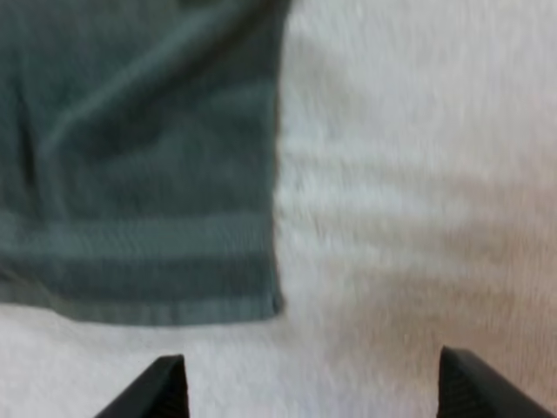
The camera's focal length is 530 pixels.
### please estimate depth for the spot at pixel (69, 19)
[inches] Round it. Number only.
15

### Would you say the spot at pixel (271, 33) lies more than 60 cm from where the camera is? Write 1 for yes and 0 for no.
0

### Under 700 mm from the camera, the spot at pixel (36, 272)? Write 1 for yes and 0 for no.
1

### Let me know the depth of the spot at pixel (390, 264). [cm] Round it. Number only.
34

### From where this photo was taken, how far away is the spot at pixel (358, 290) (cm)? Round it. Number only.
34

